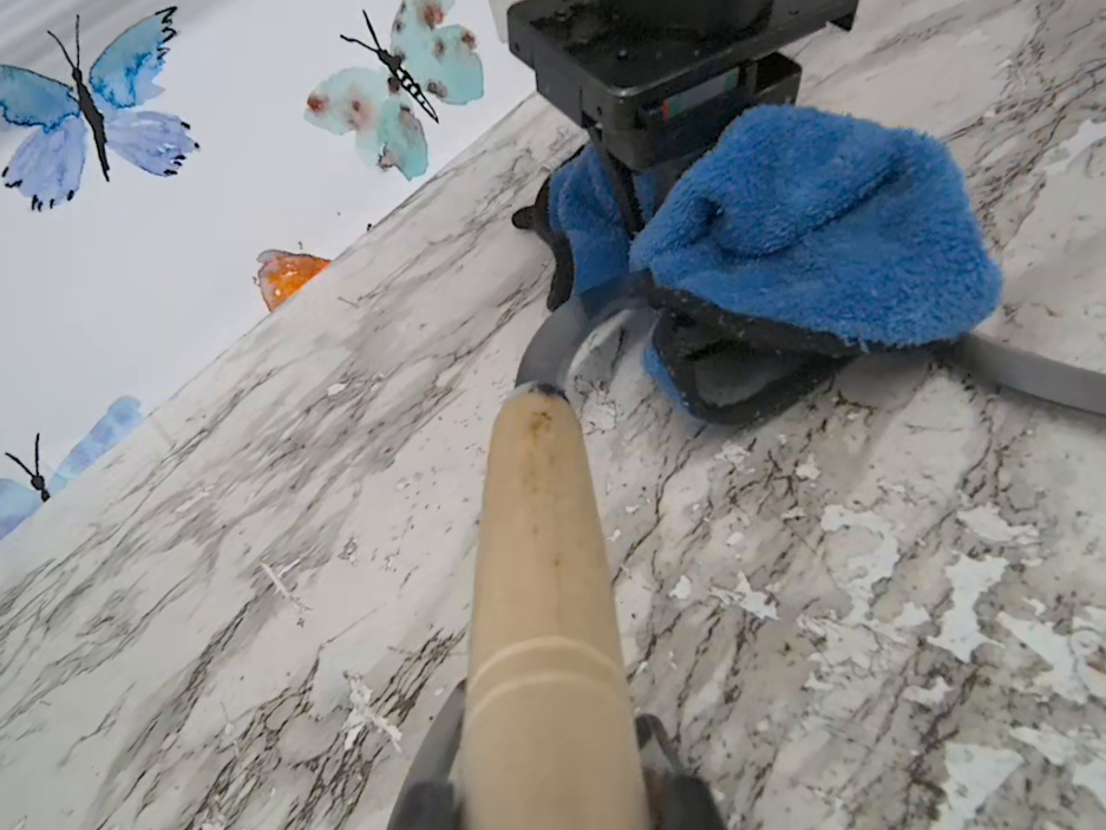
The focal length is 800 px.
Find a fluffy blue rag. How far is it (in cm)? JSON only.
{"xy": [811, 230], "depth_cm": 23.3}
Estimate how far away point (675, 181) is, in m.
0.248
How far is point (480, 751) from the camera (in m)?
0.086
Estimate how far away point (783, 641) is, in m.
0.198
